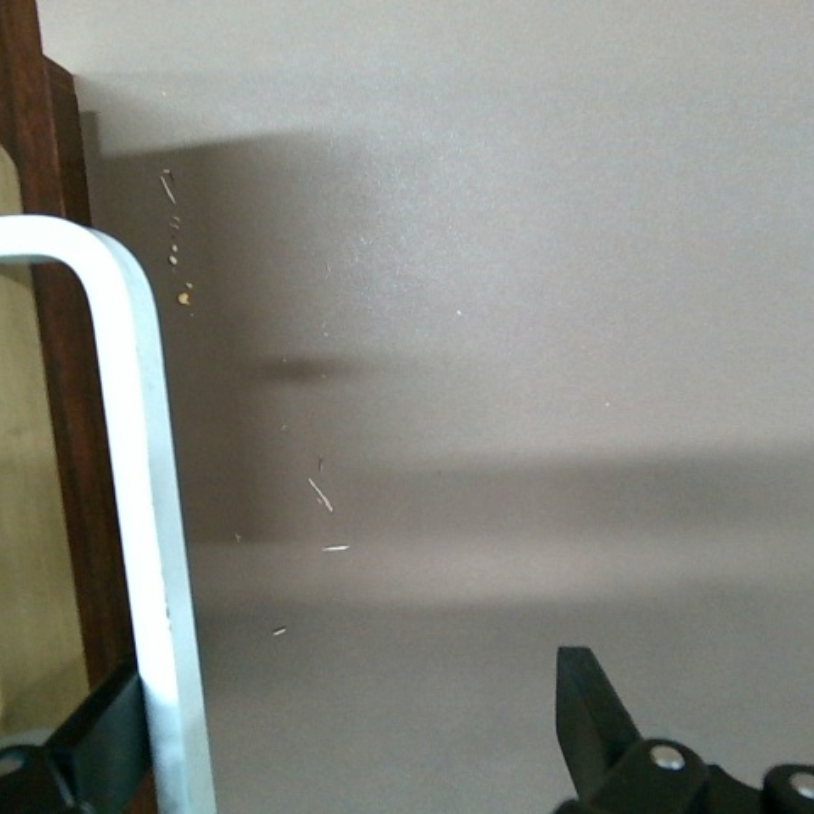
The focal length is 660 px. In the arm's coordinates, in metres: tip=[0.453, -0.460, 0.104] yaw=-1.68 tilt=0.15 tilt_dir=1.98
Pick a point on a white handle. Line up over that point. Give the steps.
White handle: pixel (107, 270)
Where the gripper would land: (415, 518)
Gap right in the image ≈ -0.041 m
Gap up in the image ≈ 0.096 m
Image right, in the arm's axes = (cos(yaw), sin(yaw)) = (cos(-1.68), sin(-1.68)) = (-0.109, -0.994)
Image up, in the arm's axes = (-sin(yaw), cos(yaw)) = (0.994, -0.109)
Move = gap right * image right + gap up * image up = -0.041 * (-0.109, -0.994) + 0.096 * (0.994, -0.109) = (0.100, 0.030) m
New position = tip + move = (0.453, -0.460) + (0.100, 0.030) = (0.553, -0.430) m
Length of the move = sqrt(0.100^2 + 0.030^2) = 0.104 m
Lined up to begin with (within 0.02 m)? 0.104 >= 0.02, so no
